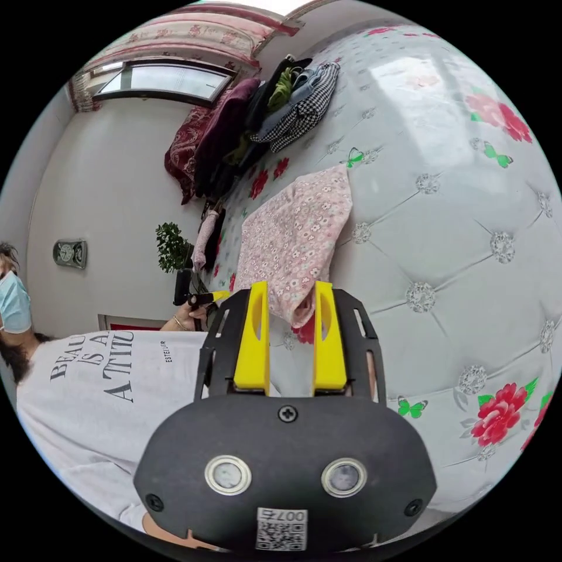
Question: So how far away from us is the spot at (328, 220) in this picture?
Options: 38 mm | 193 mm | 113 mm | 66 mm
Answer: 193 mm

Question: So how far away from us is the spot at (218, 204) in this picture?
Options: 924 mm | 311 mm | 1591 mm | 536 mm
Answer: 924 mm

Question: So how far away from us is the spot at (235, 211) in this picture?
Options: 974 mm | 1395 mm | 681 mm
Answer: 681 mm

Question: So how far away from us is the spot at (140, 314) in this picture?
Options: 1140 mm | 610 mm | 2131 mm
Answer: 1140 mm

Question: So how far away from us is the spot at (244, 215) in this picture?
Options: 572 mm | 302 mm
Answer: 572 mm

Question: So how far away from us is the spot at (169, 292) in this picture?
Options: 6923 mm | 1277 mm | 3940 mm | 2243 mm
Answer: 1277 mm

